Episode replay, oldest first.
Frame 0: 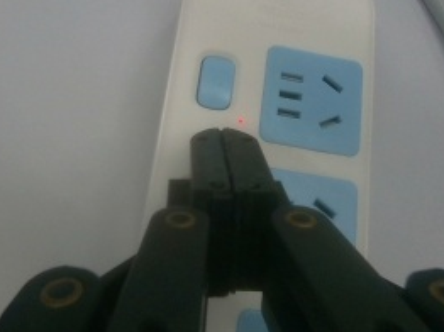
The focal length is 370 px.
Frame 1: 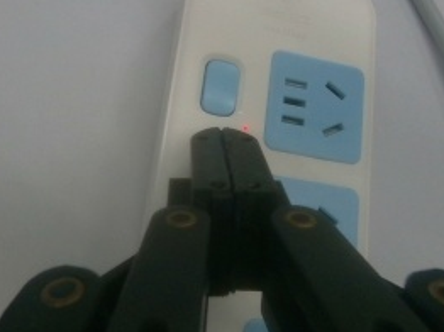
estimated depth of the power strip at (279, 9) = 0.129 metres.
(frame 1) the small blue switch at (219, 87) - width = 0.012 metres.
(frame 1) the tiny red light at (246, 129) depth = 0.118 metres.
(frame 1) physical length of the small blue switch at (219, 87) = 0.018 metres.
